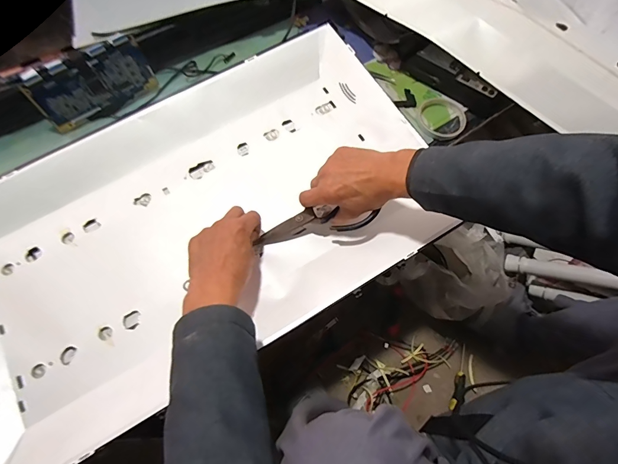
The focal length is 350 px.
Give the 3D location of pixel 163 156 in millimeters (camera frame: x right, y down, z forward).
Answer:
(-228, -118, 552)

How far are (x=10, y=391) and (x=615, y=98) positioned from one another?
964 mm

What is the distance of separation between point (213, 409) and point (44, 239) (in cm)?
40.5

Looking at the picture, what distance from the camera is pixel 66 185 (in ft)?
1.75

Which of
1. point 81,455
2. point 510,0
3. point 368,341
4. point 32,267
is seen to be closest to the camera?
point 81,455

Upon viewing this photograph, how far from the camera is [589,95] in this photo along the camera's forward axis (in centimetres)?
57.2

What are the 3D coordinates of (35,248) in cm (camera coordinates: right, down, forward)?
(-40.1, 2.4, 51.3)

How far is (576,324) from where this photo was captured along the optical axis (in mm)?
611

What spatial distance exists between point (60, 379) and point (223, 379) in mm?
278

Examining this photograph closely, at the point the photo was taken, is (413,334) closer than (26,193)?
No

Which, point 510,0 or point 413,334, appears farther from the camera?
point 413,334

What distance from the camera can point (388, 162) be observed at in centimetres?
43.8

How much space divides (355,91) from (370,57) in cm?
19.1

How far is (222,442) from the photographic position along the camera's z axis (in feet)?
0.91

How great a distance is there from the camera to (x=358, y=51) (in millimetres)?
742

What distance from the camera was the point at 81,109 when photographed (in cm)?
62.5

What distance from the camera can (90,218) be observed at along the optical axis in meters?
0.53

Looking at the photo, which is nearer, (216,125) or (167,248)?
(167,248)

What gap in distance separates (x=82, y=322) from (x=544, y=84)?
788mm

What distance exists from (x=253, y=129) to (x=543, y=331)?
0.63 metres

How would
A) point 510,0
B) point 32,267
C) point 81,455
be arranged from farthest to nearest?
point 510,0
point 32,267
point 81,455

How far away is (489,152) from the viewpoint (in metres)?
0.36

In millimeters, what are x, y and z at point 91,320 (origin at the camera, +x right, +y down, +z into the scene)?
(-294, 120, 474)
